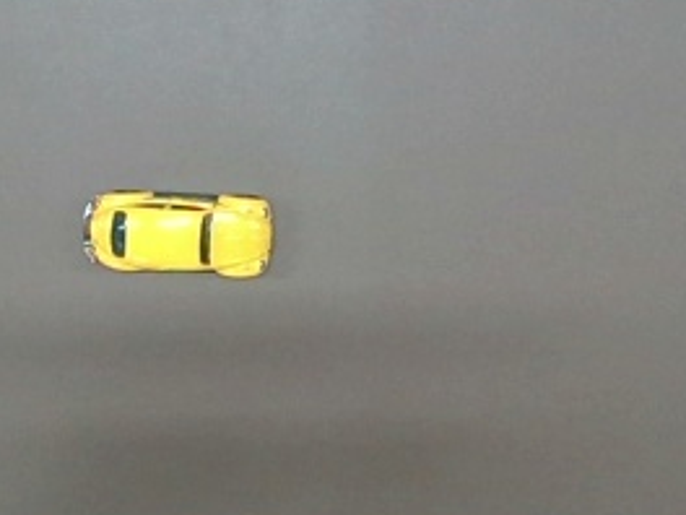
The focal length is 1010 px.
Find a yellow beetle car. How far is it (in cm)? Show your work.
Position in the image: (139, 232)
Opposite edges: (83, 228), (270, 238)
Apparent size = √((270 − 83)² + (238 − 228)²) = 187 px
Actual size ≈ 10.9 cm
Distance from the camera = focal length × actual size ÷ apparent size = 1010 × 10.9 ÷ 187 = 58.9 cm
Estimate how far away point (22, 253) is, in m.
0.607
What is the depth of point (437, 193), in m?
0.614
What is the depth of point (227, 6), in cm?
60.1
